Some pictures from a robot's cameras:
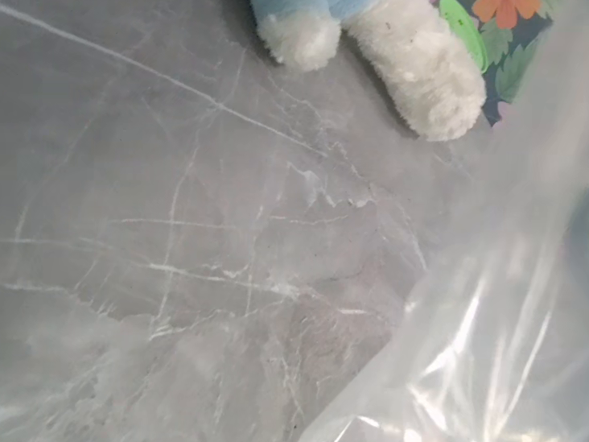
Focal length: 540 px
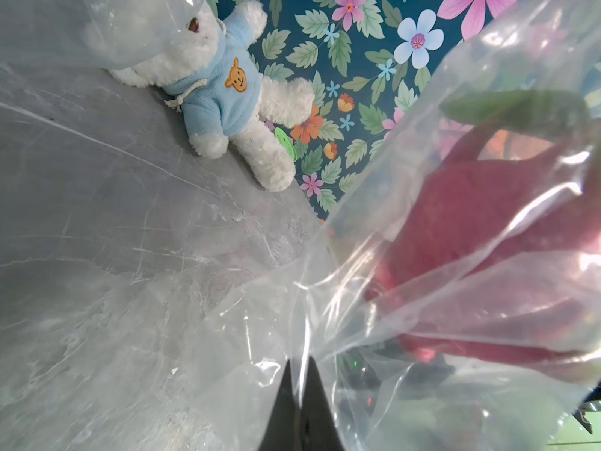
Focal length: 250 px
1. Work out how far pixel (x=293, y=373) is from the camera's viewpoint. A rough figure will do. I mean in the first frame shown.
Roughly 272mm
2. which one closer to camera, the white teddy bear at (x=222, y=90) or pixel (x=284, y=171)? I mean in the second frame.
The white teddy bear at (x=222, y=90)
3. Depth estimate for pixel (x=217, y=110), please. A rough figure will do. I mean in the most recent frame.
Roughly 333mm
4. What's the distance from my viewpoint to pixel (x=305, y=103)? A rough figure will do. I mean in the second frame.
Roughly 437mm
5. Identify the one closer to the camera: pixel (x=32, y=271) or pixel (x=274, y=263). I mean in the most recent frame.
Pixel (x=32, y=271)
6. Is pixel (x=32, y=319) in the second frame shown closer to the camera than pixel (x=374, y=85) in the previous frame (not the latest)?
Yes
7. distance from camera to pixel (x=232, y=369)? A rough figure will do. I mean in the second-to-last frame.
Roughly 254mm
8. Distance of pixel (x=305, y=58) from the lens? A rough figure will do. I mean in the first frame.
Roughly 336mm
